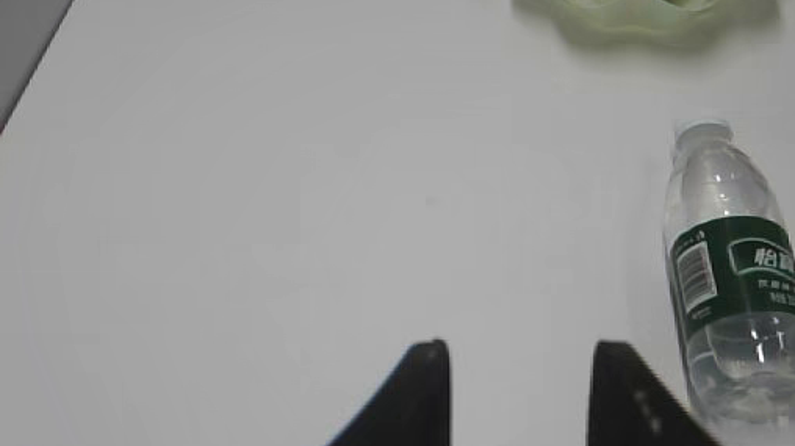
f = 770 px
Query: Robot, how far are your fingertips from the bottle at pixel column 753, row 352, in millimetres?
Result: 247
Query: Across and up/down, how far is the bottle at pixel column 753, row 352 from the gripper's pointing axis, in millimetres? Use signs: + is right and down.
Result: (107, 112)
